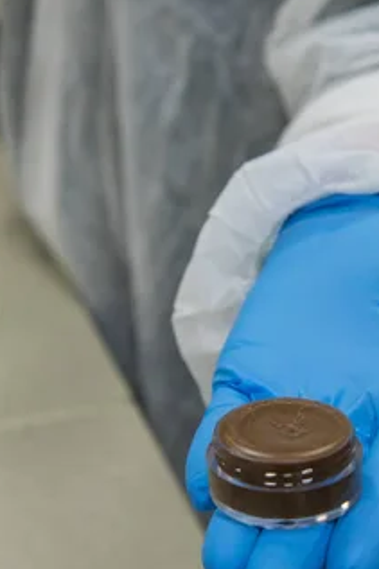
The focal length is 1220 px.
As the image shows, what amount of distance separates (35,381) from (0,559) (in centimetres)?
18

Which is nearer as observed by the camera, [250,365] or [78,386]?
[250,365]

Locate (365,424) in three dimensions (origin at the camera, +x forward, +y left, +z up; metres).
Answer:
(0.50, -0.07, -0.06)

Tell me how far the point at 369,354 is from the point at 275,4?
0.36 meters

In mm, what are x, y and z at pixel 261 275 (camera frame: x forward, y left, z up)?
(582, -34, 4)

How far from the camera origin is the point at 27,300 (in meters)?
0.95

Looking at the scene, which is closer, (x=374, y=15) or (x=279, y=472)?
(x=279, y=472)

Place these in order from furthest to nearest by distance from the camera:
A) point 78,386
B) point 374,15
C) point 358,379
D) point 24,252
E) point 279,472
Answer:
point 24,252 > point 78,386 > point 374,15 > point 358,379 > point 279,472

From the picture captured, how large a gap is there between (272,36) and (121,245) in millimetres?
252

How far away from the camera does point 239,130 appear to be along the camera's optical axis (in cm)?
84

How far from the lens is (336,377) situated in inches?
20.4

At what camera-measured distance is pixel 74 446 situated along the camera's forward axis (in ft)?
2.60

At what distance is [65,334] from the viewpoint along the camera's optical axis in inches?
35.7

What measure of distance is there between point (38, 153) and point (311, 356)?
49 centimetres

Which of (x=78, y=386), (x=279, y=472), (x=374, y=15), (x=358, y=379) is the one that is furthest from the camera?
(x=78, y=386)

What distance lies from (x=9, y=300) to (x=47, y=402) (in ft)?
0.46

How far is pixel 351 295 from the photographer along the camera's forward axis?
0.55 metres

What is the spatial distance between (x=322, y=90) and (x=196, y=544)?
270 millimetres

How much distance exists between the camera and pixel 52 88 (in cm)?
93

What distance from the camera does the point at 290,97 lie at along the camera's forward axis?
28.4 inches

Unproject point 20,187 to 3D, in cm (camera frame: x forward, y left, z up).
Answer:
(102, 14, 8)

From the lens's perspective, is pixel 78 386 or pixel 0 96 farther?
pixel 0 96

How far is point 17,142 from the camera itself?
1.02 metres
